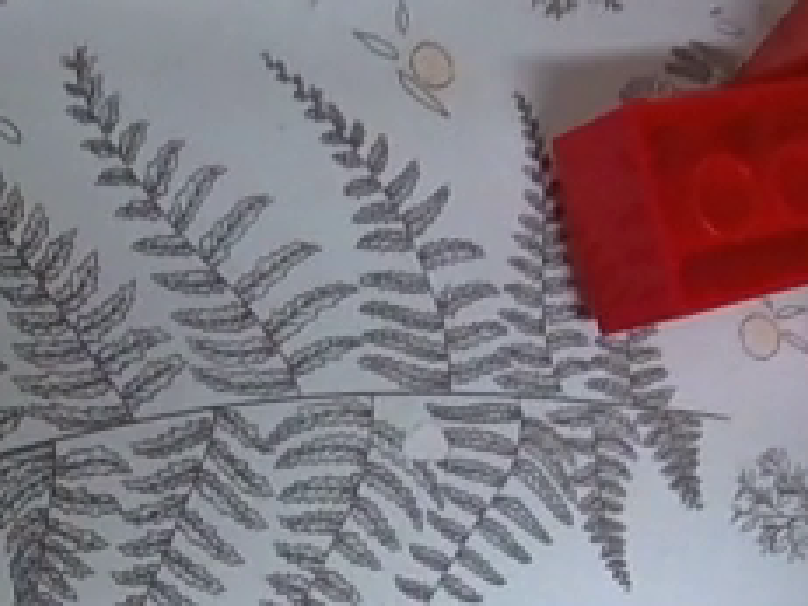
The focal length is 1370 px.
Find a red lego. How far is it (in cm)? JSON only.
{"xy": [729, 194], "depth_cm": 20.2}
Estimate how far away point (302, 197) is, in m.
0.198
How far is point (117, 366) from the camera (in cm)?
18.3
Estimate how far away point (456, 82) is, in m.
0.212
